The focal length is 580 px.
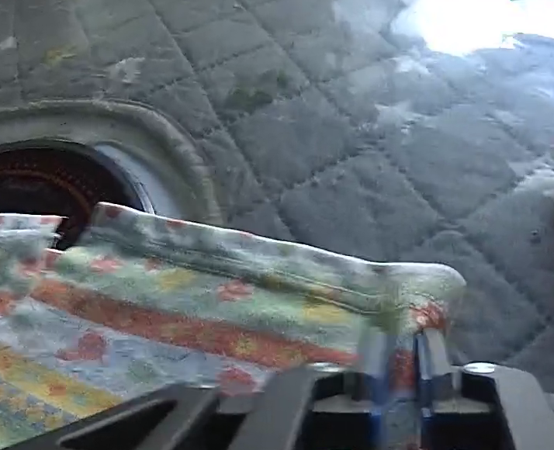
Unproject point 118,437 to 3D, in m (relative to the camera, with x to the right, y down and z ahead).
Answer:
(-0.026, 0.032, 0.083)

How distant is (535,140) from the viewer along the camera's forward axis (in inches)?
9.11

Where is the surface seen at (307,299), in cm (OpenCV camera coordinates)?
(1.0, 2.5, 19.5)

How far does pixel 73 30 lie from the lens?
15.89 inches

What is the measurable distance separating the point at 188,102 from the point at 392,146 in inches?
4.58

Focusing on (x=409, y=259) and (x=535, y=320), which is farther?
(x=409, y=259)

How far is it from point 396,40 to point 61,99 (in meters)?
0.205

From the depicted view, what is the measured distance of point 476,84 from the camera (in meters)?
0.265

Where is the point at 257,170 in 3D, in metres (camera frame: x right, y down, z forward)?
(-0.009, -0.024, 0.254)

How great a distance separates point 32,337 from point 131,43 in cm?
22.3

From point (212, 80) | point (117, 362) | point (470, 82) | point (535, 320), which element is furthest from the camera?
point (212, 80)

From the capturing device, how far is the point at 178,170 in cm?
26.6

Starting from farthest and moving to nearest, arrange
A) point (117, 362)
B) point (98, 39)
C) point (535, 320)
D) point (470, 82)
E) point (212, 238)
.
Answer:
point (98, 39) > point (470, 82) > point (212, 238) > point (117, 362) > point (535, 320)

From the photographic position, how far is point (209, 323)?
200mm

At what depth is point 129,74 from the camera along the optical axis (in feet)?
1.106

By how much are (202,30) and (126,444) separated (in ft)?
1.038

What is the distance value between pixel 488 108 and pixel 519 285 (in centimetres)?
10.2

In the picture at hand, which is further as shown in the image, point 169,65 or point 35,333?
point 169,65

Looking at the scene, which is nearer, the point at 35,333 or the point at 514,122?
the point at 35,333

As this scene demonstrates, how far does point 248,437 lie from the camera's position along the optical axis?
0.079 metres

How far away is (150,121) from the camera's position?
298 mm

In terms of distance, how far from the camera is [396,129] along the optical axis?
10.00 inches
